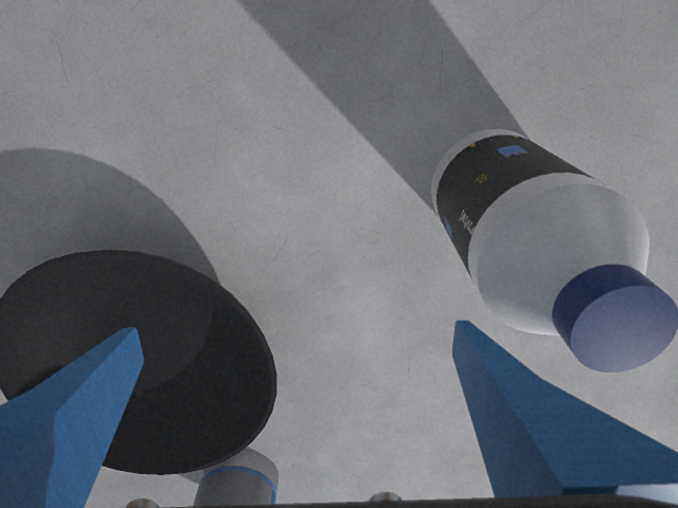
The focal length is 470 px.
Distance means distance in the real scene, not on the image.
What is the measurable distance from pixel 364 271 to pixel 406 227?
0.037 m

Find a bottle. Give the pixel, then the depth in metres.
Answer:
(553, 250), 0.149 metres

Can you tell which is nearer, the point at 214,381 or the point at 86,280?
the point at 86,280

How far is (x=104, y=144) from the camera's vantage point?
0.805ft

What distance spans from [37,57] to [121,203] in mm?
79

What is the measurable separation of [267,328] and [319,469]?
131 millimetres

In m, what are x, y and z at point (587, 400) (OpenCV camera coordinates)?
(0.171, 0.101, 0.323)

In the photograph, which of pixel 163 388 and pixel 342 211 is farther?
pixel 163 388

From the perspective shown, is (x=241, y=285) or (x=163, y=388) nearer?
(x=241, y=285)

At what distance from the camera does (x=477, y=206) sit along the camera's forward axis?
18.4cm

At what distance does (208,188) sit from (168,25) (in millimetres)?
81

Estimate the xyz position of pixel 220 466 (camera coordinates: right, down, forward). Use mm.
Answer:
(-83, 150, 331)

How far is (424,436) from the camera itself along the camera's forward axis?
13.29 inches

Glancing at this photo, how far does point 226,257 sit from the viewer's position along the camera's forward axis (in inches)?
10.80

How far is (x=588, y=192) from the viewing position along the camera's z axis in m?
0.155

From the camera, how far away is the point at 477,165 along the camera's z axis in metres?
0.206

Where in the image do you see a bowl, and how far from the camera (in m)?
(183, 345), 0.297 m

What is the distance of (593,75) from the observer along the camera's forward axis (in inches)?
9.09

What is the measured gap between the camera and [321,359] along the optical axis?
1.007 feet
